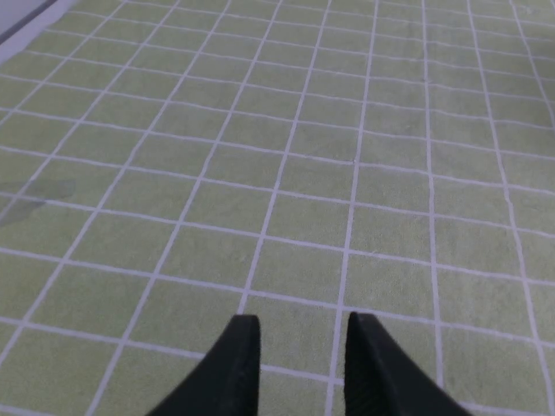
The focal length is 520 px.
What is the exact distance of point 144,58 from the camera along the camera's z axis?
0.458 m

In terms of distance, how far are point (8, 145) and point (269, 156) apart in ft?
0.583

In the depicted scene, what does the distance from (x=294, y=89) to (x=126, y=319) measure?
0.247 metres

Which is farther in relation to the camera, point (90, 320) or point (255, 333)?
point (90, 320)

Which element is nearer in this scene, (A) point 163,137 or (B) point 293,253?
(B) point 293,253

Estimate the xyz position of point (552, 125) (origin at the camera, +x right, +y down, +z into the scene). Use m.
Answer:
(0.216, -0.065, 0.411)

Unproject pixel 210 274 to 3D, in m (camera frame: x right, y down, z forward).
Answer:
(-0.037, 0.036, 0.286)

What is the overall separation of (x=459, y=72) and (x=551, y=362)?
0.959 feet

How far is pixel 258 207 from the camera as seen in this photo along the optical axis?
0.327m

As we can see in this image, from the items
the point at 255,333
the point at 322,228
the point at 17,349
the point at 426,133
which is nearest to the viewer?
the point at 255,333

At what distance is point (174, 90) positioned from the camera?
423 millimetres

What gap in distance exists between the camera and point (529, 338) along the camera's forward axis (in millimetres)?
264

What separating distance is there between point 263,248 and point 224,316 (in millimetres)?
51

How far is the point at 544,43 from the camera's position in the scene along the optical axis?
1.706 ft

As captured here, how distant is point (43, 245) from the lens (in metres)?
0.295

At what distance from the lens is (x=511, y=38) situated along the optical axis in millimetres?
523

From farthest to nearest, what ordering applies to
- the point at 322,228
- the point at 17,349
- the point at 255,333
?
the point at 322,228 → the point at 17,349 → the point at 255,333

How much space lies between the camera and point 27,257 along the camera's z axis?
289 millimetres

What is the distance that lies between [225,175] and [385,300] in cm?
13.7

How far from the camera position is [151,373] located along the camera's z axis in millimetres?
241

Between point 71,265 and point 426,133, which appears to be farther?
point 426,133

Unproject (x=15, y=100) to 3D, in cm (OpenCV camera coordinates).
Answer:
(-19.8, -8.1, 40.1)

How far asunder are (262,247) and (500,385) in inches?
5.56
